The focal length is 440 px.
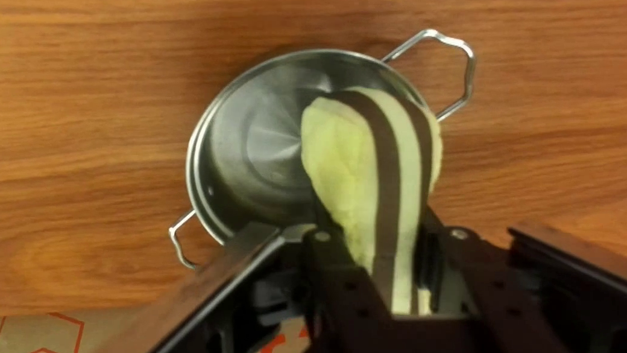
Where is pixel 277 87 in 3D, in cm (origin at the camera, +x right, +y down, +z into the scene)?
(-1.5, -3.7, 18.1)

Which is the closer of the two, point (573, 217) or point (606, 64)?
point (606, 64)

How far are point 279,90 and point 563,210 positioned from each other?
7.51 inches

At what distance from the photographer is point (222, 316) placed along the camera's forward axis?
9.6cm

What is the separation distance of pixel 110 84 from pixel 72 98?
0.018 meters

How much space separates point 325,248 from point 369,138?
0.121ft

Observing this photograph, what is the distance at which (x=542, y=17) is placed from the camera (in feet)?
0.665

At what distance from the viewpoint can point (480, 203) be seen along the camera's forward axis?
0.256 metres

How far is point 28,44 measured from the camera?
0.571 ft

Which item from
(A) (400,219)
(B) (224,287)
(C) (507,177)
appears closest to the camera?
(B) (224,287)

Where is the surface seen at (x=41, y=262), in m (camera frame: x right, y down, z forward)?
(-0.146, 0.046, 0.232)

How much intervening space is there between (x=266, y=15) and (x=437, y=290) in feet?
0.435

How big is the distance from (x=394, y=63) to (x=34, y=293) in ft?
0.751

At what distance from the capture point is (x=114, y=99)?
0.629 ft

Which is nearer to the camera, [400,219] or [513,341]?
[513,341]

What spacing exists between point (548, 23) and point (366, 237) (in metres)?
0.147

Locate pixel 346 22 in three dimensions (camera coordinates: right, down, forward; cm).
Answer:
(1.4, -6.6, 19.0)

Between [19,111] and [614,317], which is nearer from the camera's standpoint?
[614,317]

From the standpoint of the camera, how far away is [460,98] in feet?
0.718

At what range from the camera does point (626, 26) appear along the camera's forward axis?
0.692 ft

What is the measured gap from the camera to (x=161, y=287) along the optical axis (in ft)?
0.829

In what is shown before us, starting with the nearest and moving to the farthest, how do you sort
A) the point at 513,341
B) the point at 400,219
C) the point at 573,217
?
the point at 513,341, the point at 400,219, the point at 573,217

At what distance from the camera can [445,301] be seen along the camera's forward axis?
97 millimetres
